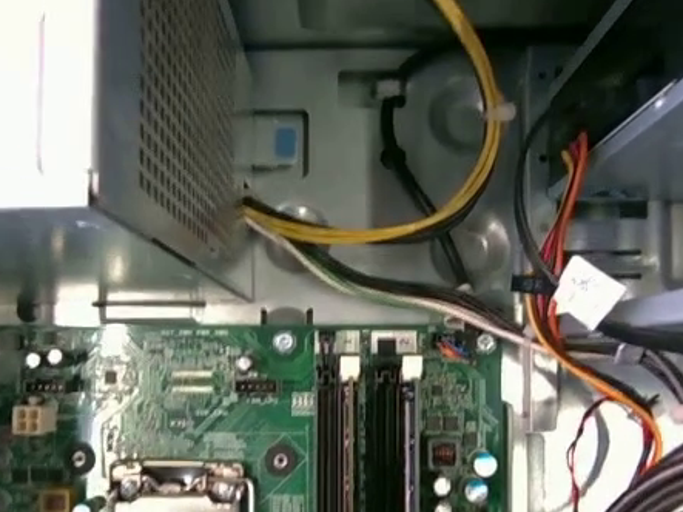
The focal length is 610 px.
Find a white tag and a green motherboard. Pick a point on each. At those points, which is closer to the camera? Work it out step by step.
White tag: at (588, 292), depth ≈ 14.1 cm
Green motherboard: at (111, 492), depth ≈ 22.1 cm
Compare the depths: 14.1 < 22.1
Closer to the camera: white tag
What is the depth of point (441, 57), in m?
0.233
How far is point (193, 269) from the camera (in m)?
0.146
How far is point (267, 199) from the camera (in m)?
0.236
